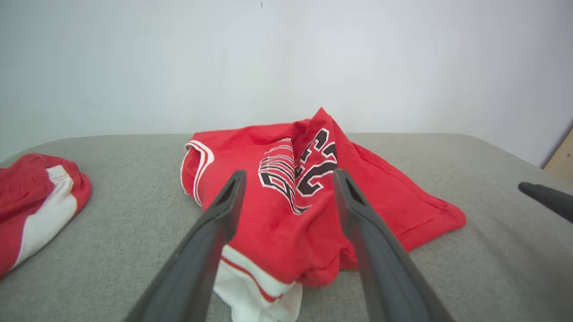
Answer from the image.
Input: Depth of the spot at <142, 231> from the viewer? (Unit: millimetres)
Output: 197 millimetres
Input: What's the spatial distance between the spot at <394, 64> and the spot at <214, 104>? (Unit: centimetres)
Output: 49.4 centimetres
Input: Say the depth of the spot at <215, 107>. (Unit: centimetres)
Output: 53.3 centimetres
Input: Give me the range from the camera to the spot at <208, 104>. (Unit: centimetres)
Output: 52.7 centimetres
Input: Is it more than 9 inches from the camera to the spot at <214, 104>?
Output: yes
